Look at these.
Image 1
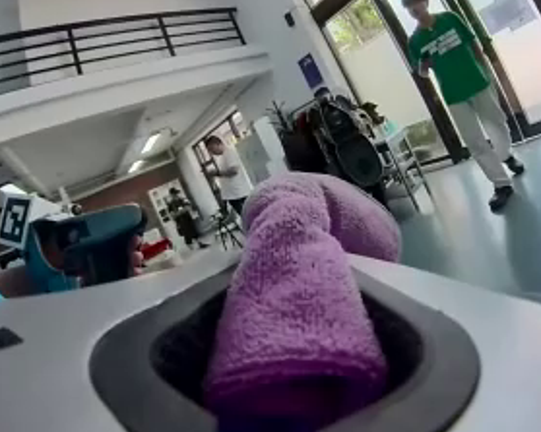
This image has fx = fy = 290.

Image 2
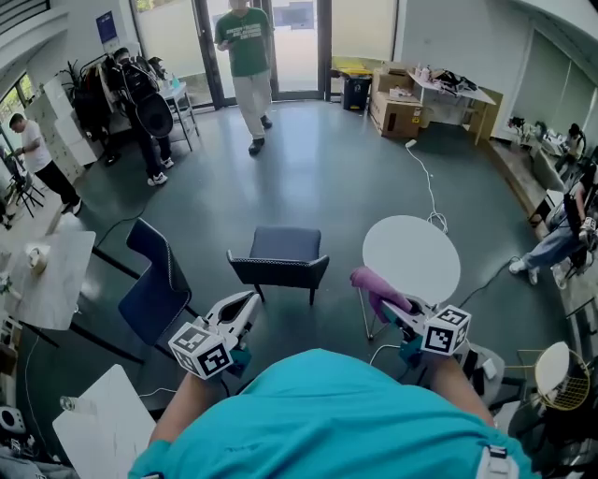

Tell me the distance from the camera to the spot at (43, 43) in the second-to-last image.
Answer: The spot at (43, 43) in the second-to-last image appears at a camera distance of 2.62m.
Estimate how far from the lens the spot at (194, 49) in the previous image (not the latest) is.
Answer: Along the camera's viewing axis, the spot at (194, 49) in the previous image (not the latest) is 3.72m out.
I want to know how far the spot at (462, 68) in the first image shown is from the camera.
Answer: The camera sees the spot at (462, 68) in the first image shown at a depth of 1.73m.
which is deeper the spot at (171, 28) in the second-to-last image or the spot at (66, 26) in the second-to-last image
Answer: Of the pair the spot at (171, 28) in the second-to-last image and the spot at (66, 26) in the second-to-last image, the one farther out is the spot at (171, 28) in the second-to-last image.
